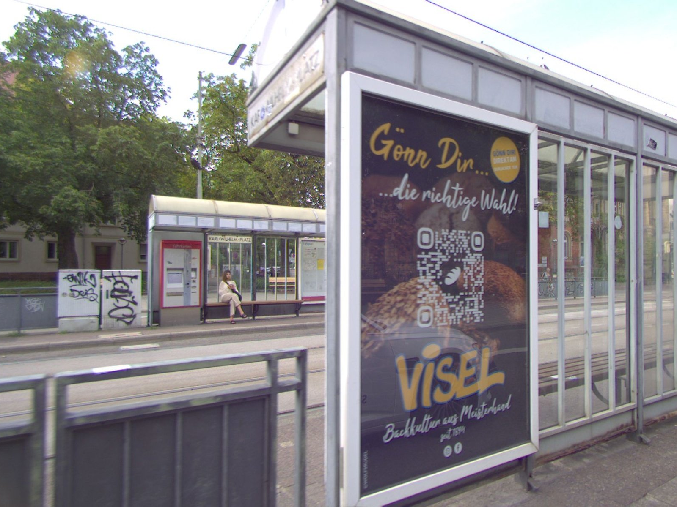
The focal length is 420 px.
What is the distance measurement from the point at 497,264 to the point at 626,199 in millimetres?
1425

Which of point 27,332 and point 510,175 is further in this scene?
point 27,332

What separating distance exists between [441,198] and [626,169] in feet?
6.26

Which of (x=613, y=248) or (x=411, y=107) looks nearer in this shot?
(x=411, y=107)

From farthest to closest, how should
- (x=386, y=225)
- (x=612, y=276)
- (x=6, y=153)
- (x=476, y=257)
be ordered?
1. (x=6, y=153)
2. (x=612, y=276)
3. (x=476, y=257)
4. (x=386, y=225)

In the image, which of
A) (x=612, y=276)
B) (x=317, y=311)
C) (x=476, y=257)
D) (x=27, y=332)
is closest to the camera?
(x=476, y=257)

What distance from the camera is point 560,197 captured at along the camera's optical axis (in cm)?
261

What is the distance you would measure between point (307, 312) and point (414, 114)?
9.67 m

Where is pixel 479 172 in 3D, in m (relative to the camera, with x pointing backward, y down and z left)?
(-2.26, -0.43, -0.77)

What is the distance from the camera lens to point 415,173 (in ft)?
6.79

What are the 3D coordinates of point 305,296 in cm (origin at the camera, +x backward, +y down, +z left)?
(-1219, 121, 95)

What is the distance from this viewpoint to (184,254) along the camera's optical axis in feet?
33.6

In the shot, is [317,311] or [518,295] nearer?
[518,295]

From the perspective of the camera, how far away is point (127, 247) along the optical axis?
3803cm

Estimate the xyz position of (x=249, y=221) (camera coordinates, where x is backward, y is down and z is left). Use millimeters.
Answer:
(-10187, -739, 2138)

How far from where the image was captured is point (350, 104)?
5.92 ft

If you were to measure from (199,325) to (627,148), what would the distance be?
8.19 m

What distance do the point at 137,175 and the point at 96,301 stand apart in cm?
1378

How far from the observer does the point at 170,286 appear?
33.1 feet

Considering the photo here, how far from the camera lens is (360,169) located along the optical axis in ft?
6.14

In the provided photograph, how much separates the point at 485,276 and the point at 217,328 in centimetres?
765

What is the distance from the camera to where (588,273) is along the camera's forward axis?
2.77 meters

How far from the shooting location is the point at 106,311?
9.57 meters
